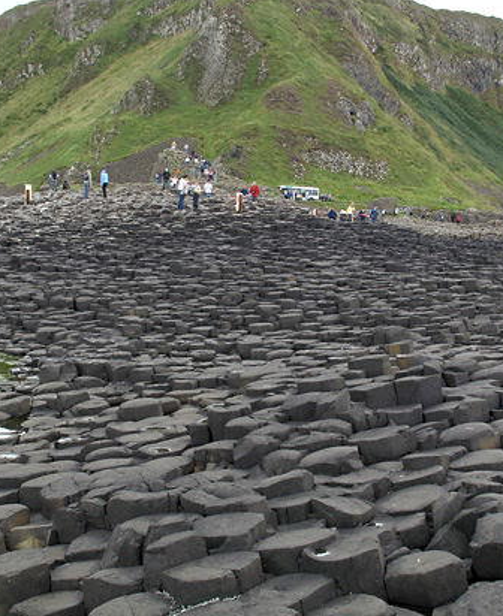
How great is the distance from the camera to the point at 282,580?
5079 millimetres

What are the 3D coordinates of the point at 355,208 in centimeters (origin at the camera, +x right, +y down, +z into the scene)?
(524, -498, 4203)

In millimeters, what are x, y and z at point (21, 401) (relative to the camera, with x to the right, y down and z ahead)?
(-2820, 1150, 10087)

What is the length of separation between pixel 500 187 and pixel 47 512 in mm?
75181

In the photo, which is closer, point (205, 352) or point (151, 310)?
point (205, 352)

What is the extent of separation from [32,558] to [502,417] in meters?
4.77

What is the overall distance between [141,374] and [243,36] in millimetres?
58040

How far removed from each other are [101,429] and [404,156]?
54729 mm

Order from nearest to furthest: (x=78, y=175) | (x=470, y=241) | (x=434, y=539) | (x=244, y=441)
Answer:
(x=434, y=539)
(x=244, y=441)
(x=470, y=241)
(x=78, y=175)

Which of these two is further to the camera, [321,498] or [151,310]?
[151,310]

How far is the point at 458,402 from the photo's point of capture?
26.6ft

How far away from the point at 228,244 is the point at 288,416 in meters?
16.5

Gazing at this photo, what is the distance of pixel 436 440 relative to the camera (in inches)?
294

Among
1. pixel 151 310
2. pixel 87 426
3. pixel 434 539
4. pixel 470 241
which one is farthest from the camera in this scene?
pixel 470 241

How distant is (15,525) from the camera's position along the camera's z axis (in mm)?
6492

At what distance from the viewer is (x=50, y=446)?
8.52 m

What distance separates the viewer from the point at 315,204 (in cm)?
4024

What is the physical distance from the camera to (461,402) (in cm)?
805

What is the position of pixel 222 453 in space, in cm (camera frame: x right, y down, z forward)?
(-27, 133, 745)

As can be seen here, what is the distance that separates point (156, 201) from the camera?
34521 millimetres

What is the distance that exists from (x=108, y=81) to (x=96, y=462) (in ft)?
248

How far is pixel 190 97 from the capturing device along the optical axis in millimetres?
64324

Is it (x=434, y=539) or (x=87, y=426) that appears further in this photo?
(x=87, y=426)
